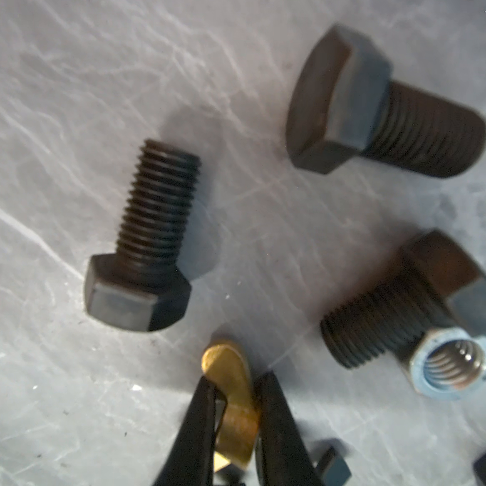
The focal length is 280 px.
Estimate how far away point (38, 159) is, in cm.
7.6
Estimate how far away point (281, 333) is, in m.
0.091
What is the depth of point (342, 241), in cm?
8.1
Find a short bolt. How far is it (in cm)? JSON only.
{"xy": [440, 294], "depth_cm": 6.2}
